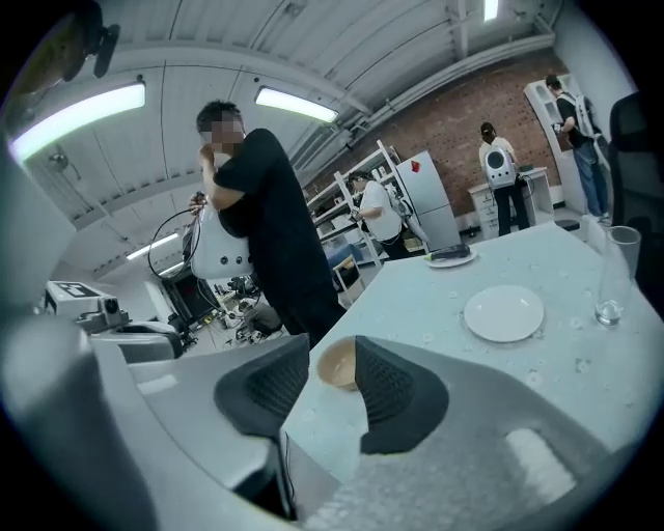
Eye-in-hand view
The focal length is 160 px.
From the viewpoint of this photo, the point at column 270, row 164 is 49 centimetres away.
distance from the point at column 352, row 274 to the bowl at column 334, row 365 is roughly 145 centimetres
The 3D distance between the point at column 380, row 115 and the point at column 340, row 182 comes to 138 centimetres.
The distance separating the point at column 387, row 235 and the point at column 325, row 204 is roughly 251 centimetres.
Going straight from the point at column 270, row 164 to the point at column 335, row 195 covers 319 centimetres.
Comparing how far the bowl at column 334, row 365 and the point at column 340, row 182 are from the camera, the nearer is the bowl at column 334, row 365.
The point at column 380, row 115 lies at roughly 204 centimetres from the camera.
